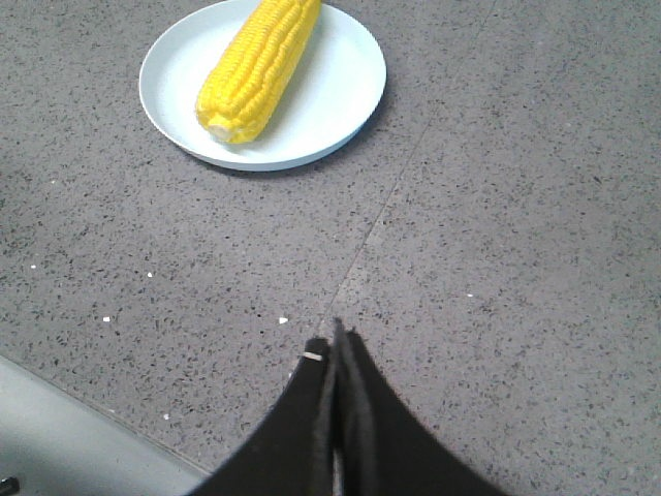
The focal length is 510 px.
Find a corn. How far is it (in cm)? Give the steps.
Pixel: (240, 95)
Edge pixels: (228, 46), (288, 80)
Span in pixels = √((288 − 228)² + (80 − 46)²) = 69 px
Physical span ≈ 4.7 cm
Depth = focal length × physical span ÷ span in pixels = 510 × 4.7 ÷ 69 = 34.7 cm
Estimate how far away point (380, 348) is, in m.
0.291
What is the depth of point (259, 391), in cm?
27.8
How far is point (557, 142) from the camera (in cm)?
37.2
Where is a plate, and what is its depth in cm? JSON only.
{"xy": [334, 92], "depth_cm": 39.9}
